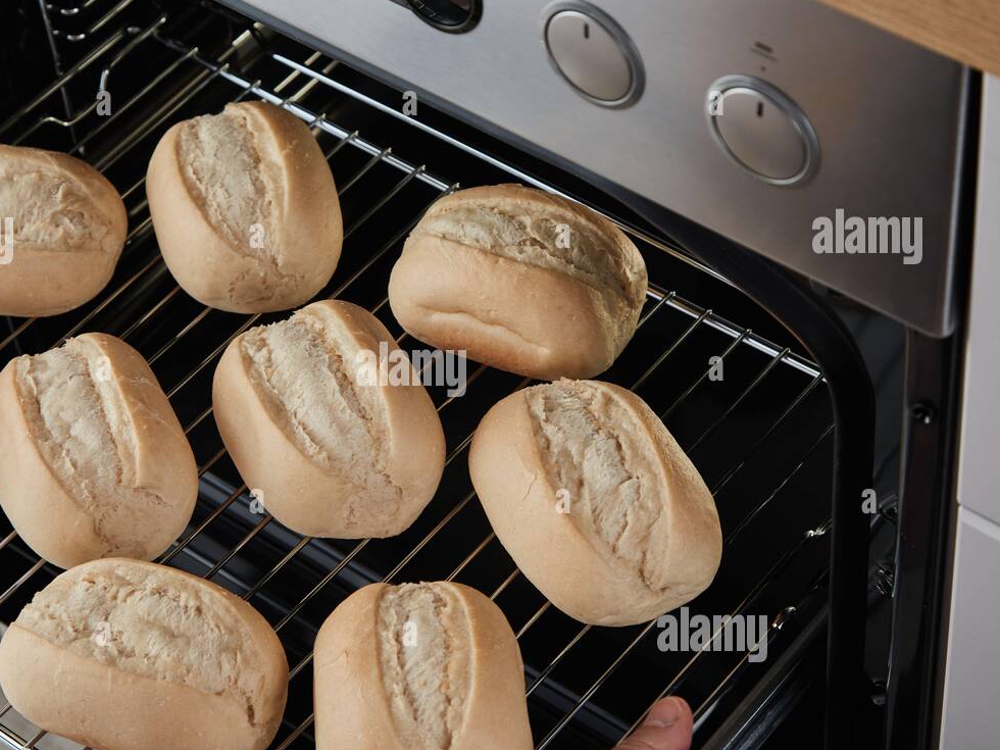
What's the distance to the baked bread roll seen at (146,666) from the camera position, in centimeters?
98.2 centimeters.
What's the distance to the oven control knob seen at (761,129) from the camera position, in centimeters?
78.6 centimeters.
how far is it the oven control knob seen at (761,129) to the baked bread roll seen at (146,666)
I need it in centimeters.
35.7 centimeters.
